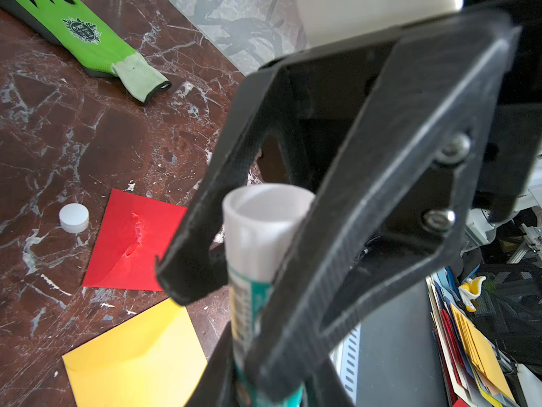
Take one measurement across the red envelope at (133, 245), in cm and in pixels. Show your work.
Actual size ≈ 10.7 cm
Opposite edges: (121, 288), (148, 198)
Size in the image = √((148 - 121)² + (288 - 198)²) = 94 px
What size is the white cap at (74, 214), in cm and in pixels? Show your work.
Actual size ≈ 3.0 cm
Opposite edges: (74, 203), (74, 233)
Size in the image = 233 - 203 = 30 px
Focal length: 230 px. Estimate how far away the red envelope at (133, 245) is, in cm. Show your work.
Depth = focal length · actual size / size in the image = 230 · 10.7 / 94 = 26.2 cm
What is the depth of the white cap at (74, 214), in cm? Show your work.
Depth = focal length · actual size / size in the image = 230 · 3.0 / 30 = 23.0 cm
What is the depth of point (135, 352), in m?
0.23
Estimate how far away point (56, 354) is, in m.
0.20
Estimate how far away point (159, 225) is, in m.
0.30
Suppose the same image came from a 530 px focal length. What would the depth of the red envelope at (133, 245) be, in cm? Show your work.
Depth = focal length · actual size / size in the image = 530 · 10.7 / 94 = 60.3 cm
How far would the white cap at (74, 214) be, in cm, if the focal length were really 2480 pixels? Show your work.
Depth = focal length · actual size / size in the image = 2480 · 3.0 / 30 = 248.0 cm
